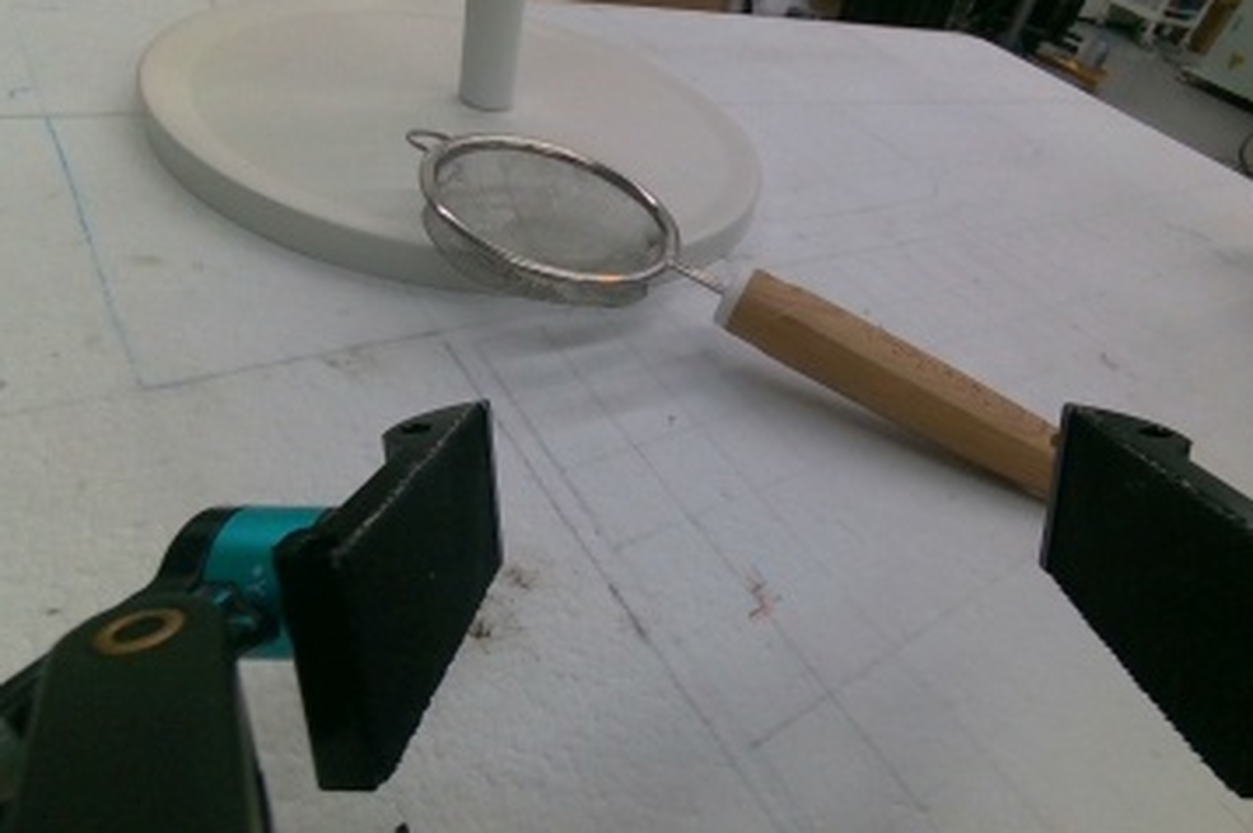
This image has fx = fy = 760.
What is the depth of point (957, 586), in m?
0.178
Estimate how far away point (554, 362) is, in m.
0.200
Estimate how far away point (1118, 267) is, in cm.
35.1
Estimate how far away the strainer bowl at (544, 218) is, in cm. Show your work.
Physical size ≈ 7.0 cm
Opposite edges: (426, 203), (676, 239)
Apparent size = √((676 − 426)² + (239 − 203)²) = 253 px
Depth = focal length × physical size ÷ apparent size = 760 × 7.0 ÷ 253 = 21.0 cm
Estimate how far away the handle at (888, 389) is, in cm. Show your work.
Physical size ≈ 2.0 cm
Opposite edges: (876, 412), (911, 348)
Apparent size = √((911 − 876)² + (412 − 348)²) = 73 px
Depth = focal length × physical size ÷ apparent size = 760 × 2.0 ÷ 73 = 20.8 cm
